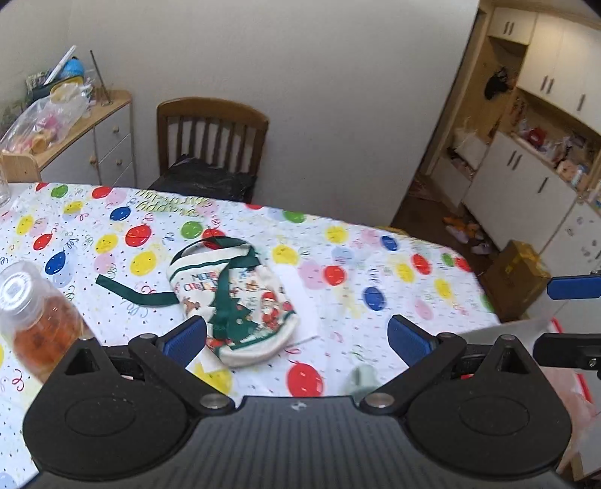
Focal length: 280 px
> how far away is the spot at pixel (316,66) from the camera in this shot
86.9cm
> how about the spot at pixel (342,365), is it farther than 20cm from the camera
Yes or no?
Yes
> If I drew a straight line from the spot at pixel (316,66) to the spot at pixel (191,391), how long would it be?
107.6cm
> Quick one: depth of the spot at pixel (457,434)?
3.9cm
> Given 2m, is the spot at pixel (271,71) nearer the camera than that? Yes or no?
Yes
